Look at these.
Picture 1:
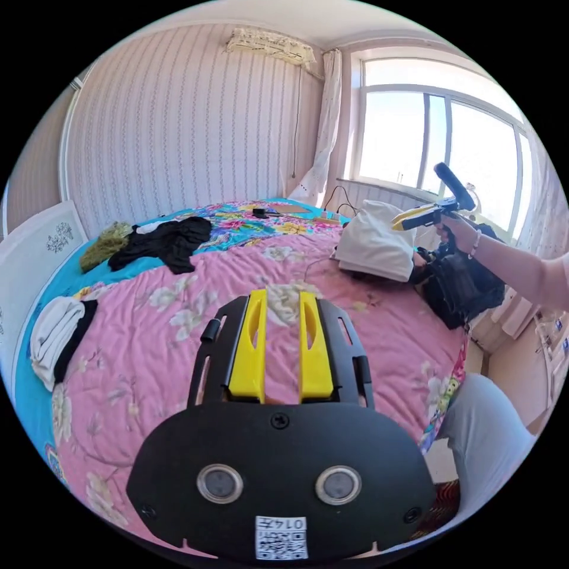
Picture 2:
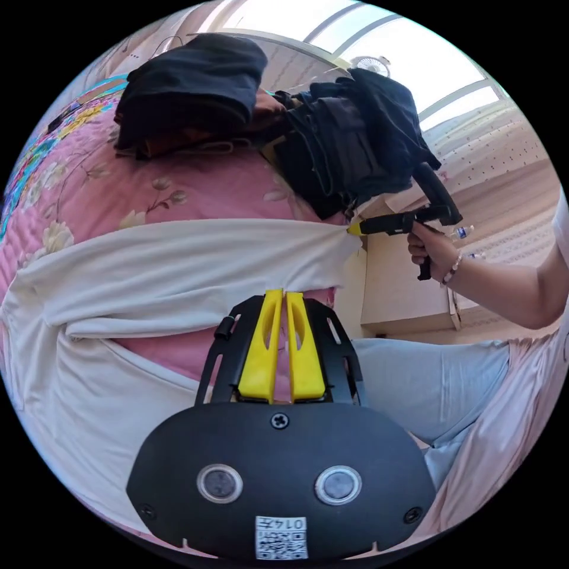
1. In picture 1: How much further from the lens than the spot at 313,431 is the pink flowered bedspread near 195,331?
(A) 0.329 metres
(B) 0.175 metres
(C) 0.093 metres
A
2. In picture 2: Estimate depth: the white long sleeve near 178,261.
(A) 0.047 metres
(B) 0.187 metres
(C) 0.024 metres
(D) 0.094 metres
B
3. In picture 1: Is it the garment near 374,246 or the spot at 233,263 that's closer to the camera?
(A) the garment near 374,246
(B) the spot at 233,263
A
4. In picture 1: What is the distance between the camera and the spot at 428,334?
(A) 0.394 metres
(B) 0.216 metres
A
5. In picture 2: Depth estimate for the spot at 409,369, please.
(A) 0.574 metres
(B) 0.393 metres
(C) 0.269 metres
C
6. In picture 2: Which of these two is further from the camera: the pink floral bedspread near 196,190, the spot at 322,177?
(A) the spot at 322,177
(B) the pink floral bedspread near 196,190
A
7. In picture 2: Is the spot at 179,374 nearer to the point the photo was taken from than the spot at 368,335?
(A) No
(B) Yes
B
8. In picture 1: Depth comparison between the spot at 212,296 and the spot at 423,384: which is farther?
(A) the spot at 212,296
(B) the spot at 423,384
A
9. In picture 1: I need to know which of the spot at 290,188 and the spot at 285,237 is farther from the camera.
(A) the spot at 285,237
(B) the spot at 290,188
B
